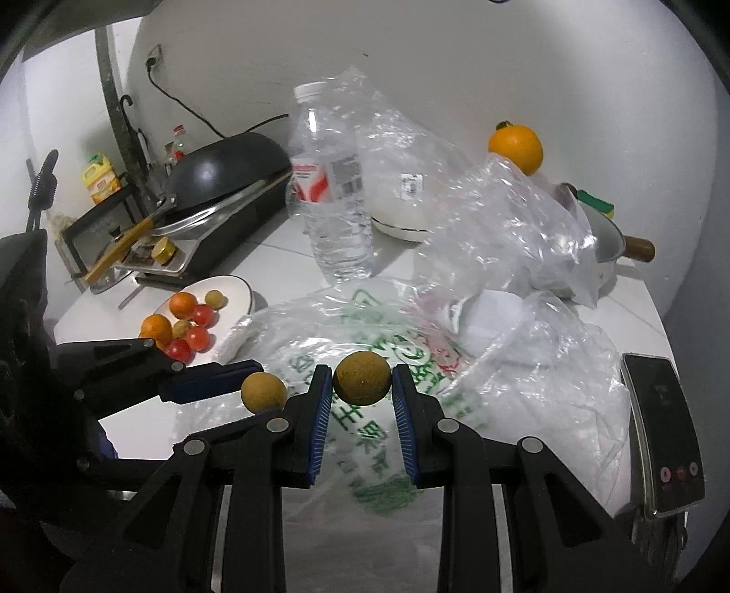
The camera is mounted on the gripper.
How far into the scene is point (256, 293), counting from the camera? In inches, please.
14.0 inches
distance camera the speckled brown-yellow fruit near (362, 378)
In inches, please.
4.6 inches
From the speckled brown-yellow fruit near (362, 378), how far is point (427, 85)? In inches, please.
21.4 inches
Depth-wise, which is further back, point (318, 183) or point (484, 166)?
point (318, 183)
